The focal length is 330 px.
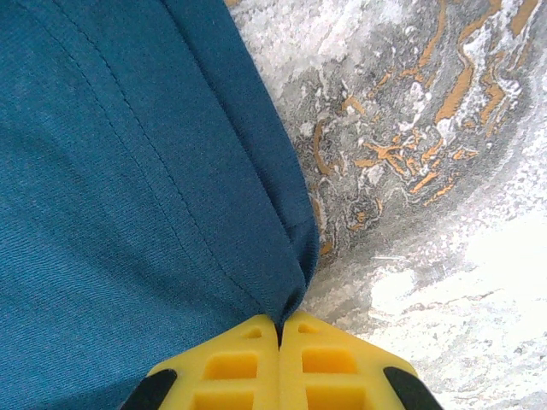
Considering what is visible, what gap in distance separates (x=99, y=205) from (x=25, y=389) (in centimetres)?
6.6

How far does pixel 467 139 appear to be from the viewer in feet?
0.268

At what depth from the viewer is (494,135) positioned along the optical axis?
0.081 meters

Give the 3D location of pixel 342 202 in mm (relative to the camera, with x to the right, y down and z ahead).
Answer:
(17, -1, 86)

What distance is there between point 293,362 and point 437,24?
0.080m

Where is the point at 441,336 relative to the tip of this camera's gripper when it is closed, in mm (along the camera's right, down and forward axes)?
(47, 3, 2)

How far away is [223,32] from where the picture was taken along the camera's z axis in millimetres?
75

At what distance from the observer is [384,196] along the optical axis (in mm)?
86

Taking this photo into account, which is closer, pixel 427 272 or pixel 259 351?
pixel 259 351

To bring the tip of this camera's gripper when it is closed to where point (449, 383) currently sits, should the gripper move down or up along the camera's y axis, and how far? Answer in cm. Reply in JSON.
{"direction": "down", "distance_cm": 1.8}

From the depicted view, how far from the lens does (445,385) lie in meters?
0.099

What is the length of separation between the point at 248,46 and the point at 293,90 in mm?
15

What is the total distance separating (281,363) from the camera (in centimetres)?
6.5

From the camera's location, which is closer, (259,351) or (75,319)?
(259,351)

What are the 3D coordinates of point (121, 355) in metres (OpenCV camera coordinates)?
(-0.045, 0.044, 0.097)

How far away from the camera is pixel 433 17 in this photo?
7.5 cm

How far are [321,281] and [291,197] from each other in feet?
0.083

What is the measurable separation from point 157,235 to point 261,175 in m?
0.031

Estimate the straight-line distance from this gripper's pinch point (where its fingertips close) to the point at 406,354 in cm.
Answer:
3.8

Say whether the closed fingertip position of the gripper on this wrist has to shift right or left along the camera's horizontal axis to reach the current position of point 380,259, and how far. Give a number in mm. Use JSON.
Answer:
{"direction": "right", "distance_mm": 28}

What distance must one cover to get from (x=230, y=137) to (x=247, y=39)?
0.023 m

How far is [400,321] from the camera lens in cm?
9.4

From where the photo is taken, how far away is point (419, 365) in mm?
98

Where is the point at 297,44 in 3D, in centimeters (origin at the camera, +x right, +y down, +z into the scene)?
(0.5, -3.7, 7.7)
